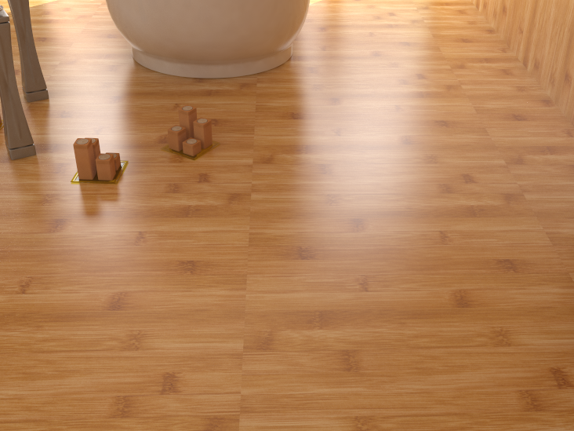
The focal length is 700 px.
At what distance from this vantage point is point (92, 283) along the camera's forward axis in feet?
5.71

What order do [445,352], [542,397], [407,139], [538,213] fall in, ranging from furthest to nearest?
[407,139], [538,213], [445,352], [542,397]

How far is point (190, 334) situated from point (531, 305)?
2.69 ft

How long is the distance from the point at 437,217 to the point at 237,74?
1.20 metres

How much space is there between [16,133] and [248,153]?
0.73 meters

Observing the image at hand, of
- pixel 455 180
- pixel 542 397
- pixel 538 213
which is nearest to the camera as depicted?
pixel 542 397

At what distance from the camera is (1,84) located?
83.6 inches

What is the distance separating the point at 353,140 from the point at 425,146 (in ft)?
0.81

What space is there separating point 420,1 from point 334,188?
6.78 feet

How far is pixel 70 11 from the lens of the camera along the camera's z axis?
3510 millimetres

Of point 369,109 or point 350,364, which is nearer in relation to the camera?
point 350,364

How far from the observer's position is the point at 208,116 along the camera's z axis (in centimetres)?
253

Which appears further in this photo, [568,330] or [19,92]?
[19,92]

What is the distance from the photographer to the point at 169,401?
144 cm

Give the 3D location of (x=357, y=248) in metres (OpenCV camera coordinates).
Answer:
(0.19, 0.09, 1.87)

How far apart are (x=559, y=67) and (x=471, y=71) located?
1.32 feet

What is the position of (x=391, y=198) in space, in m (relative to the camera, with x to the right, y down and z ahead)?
(0.32, -0.05, 2.08)

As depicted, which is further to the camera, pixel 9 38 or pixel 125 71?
pixel 125 71

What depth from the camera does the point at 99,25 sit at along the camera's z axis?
131 inches

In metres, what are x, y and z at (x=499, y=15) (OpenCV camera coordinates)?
(1.03, -0.98, 3.32)

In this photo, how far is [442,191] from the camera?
2.12 metres

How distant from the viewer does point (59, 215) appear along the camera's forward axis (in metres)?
1.99

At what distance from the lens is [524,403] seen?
56.5 inches
